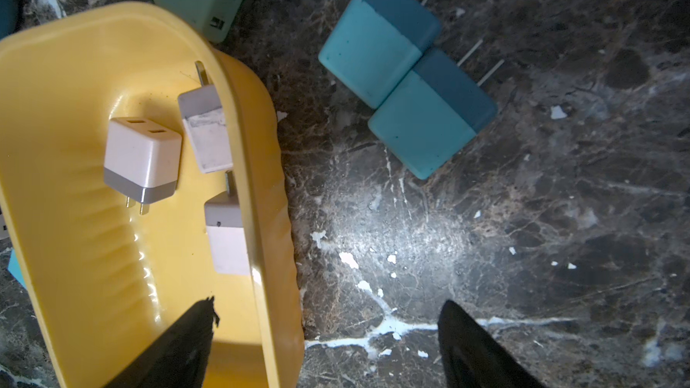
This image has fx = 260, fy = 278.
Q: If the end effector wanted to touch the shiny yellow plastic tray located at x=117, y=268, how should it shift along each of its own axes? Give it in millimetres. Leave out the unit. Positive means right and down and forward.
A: (-166, 76, 85)
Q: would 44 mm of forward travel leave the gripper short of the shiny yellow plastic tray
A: Yes
